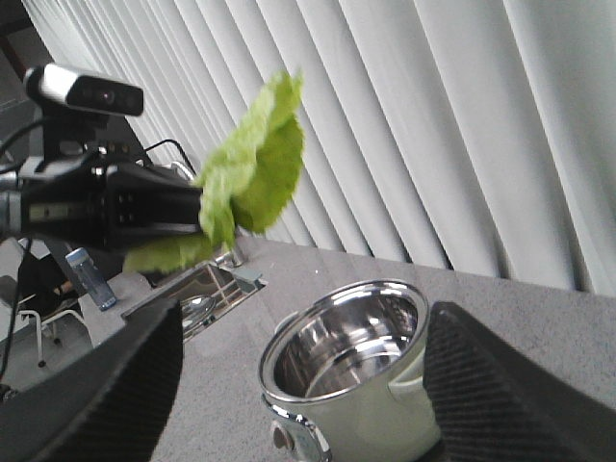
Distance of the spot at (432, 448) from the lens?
The camera is 554 millimeters from the spot at (432, 448).
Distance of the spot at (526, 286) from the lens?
The camera is 789 millimeters from the spot at (526, 286).
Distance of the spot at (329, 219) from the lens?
The camera is 1257 millimeters from the spot at (329, 219).
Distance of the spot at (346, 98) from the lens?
The camera is 892 millimeters from the spot at (346, 98).
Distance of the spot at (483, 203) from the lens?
The camera is 796 millimeters from the spot at (483, 203).
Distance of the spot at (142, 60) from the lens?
The camera is 1543 millimeters from the spot at (142, 60).
